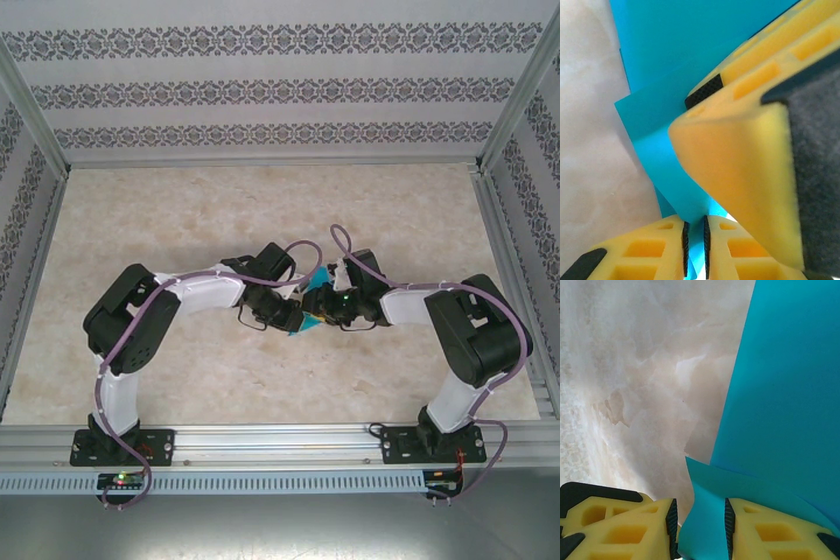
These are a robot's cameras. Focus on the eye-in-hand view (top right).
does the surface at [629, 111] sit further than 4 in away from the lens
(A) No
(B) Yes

(A)

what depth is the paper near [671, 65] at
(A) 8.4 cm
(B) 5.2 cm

(A)

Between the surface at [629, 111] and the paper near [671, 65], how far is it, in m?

0.023 m.

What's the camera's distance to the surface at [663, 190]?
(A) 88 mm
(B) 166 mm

(A)

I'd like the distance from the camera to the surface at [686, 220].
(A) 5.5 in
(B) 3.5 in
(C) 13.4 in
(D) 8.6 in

(B)

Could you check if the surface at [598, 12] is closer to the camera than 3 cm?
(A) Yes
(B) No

(B)

